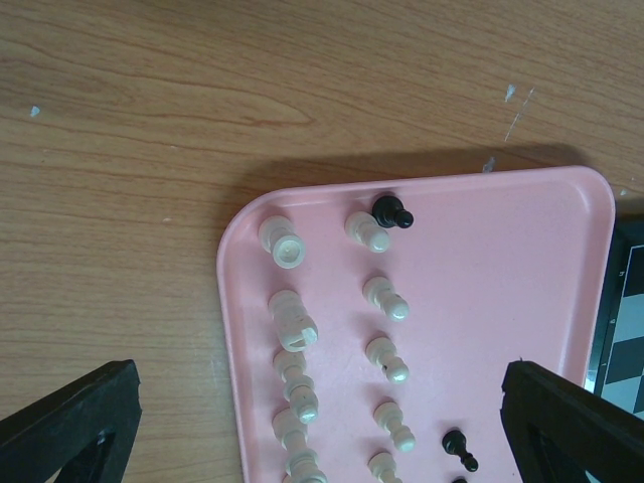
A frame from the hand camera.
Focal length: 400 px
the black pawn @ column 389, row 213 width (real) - 1.8 cm
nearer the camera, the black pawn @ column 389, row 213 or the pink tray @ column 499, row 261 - The black pawn
